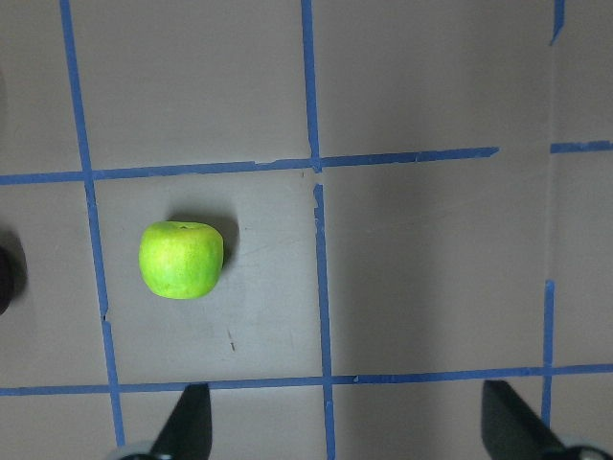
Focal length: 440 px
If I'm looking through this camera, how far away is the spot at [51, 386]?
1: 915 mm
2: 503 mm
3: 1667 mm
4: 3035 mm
2
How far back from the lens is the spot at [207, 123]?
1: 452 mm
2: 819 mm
1
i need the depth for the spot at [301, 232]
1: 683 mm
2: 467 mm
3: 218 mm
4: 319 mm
2
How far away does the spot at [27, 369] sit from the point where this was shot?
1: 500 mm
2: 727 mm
1
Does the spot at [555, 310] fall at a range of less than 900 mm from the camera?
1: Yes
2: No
1
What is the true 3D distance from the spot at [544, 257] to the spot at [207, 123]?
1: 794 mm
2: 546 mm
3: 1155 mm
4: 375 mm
4
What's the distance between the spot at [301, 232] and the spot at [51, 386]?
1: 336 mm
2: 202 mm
1
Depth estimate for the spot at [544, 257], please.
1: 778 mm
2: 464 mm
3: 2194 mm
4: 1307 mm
2
